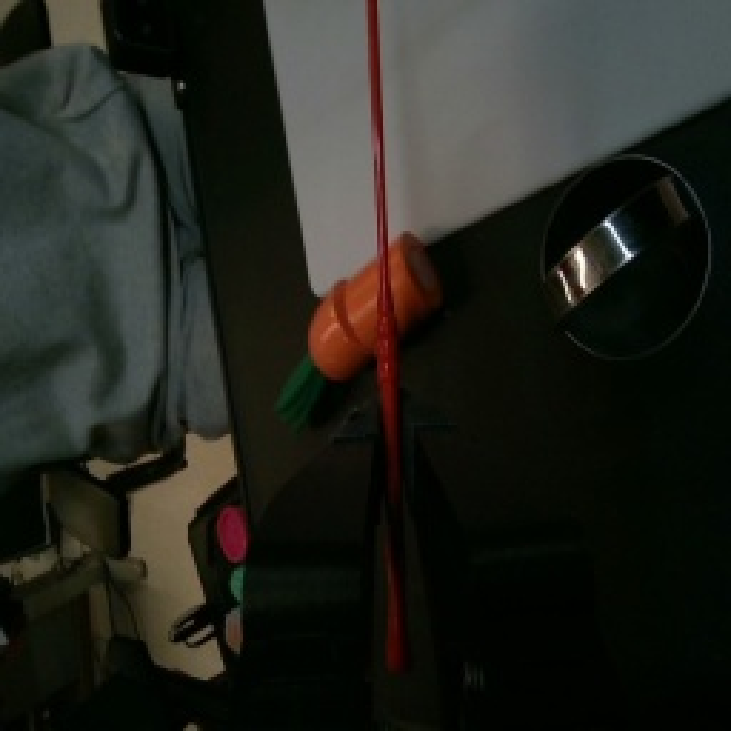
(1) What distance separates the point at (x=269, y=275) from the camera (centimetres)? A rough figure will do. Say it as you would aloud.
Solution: Thirty-one centimetres.
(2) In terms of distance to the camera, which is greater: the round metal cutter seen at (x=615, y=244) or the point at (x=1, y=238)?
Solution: The point at (x=1, y=238).
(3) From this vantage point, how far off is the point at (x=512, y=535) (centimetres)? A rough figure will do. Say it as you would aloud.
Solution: Seven centimetres.
